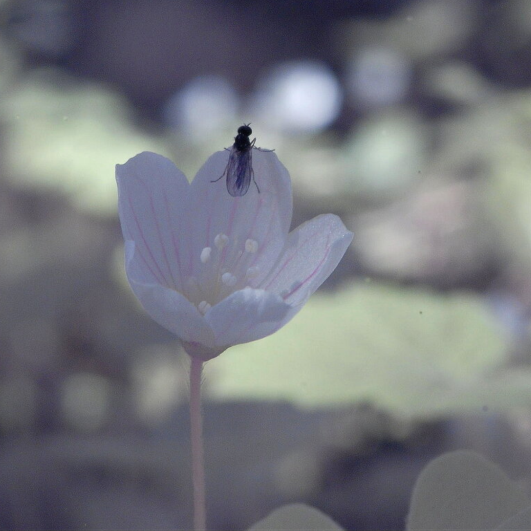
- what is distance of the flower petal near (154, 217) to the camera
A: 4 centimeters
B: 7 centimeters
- B
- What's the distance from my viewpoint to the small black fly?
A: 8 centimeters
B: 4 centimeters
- A
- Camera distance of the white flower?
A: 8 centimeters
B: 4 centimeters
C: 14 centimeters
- A
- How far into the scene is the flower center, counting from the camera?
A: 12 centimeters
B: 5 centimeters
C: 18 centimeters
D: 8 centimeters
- D
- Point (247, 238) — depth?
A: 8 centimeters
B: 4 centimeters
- A
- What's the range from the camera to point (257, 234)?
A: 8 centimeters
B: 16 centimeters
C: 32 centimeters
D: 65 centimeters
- A
